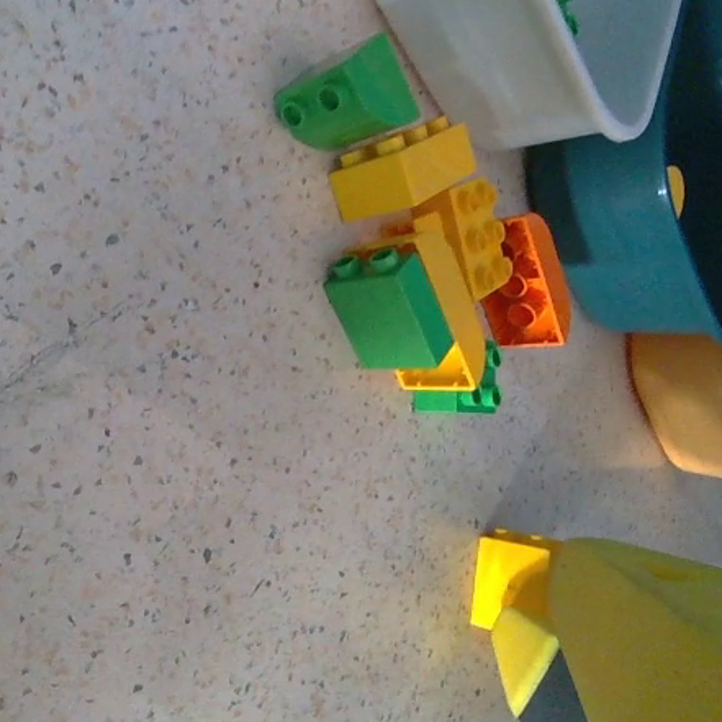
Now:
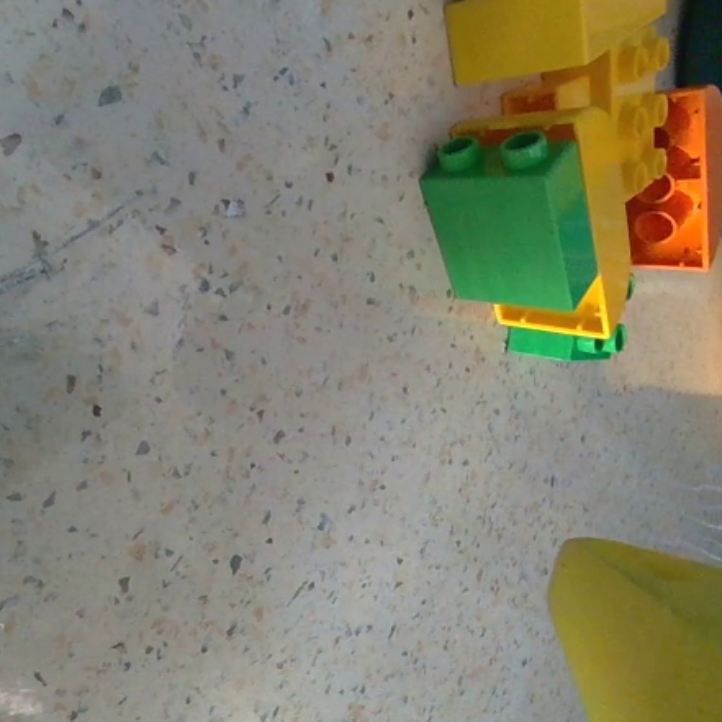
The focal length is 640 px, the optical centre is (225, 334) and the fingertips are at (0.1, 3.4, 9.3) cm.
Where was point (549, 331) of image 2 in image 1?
[438, 390]
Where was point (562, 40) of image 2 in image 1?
[398, 191]
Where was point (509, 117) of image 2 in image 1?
[383, 240]
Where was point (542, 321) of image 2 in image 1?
[432, 383]
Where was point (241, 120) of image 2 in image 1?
[193, 251]
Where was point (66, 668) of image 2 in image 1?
[89, 616]
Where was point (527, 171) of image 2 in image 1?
[387, 273]
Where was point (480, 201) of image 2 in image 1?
[361, 295]
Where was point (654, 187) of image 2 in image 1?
[510, 285]
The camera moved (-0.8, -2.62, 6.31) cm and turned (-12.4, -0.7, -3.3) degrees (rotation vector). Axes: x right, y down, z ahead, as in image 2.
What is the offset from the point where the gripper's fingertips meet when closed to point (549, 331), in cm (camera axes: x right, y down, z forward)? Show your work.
Same point in image 1: (438, 390)
Lens distortion: small
With the camera's turn undone = (438, 390) rotated by (12.4, 0.7, 3.3) degrees = (448, 263)
Parallax in x = 448 - 549 = -101 px
Pixels from centre = 448 - 225 = 223 px
Depth = (focal length * move right - pixels from centre * move ahead) / parallax = (640 * (-0.8) - 223 * 6.31) / (-101) = (-512 - 1407.13) / (-101) = -1919.13 / (-101) = 19.0 cm
Right of the camera = (x - centre x) * depth / focal length = (549 - 225) * 19.0 / 640 = 9.6 cm
Down from the camera = (y - centre y) * depth / focal length = (331 - 334) * 19.0 / 640 = -0.1 cm
Offset = (right, down, depth) - fingertips = (9.6, -0.1, 19.0) - (0.1, 3.4, 9.3) = (9.5, -3.5, 9.7) cm
Would closing now pinch that exact spot? no
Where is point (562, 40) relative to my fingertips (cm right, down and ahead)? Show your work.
Same point in image 1: (398, 191)
Lens distortion: small
With the camera's turn undone = (398, 191) rotated by (12.4, 0.7, 3.3) degrees = (433, 47)
Parallax in x = 433 - 562 = -129 px
Pixels from centre = 433 - 225 = 208 px
Depth = (focal length * move right - pixels from centre * move ahead) / parallax = (640 * (-0.8) - 208 * 6.31) / (-129) = (-512 - 1312.48) / (-129) = -1824.48 / (-129) = 14.1 cm
Right of the camera = (x - centre x) * depth / focal length = (562 - 225) * 14.1 / 640 = 7.4 cm
Down from the camera = (y - centre y) * depth / focal length = (40 - 334) * 14.1 / 640 = -6.5 cm
Offset = (right, down, depth) - fingertips = (7.4, -6.5, 14.1) - (0.1, 3.4, 9.3) = (7.3, -9.9, 4.8) cm
Would closing now pinch that exact spot? no
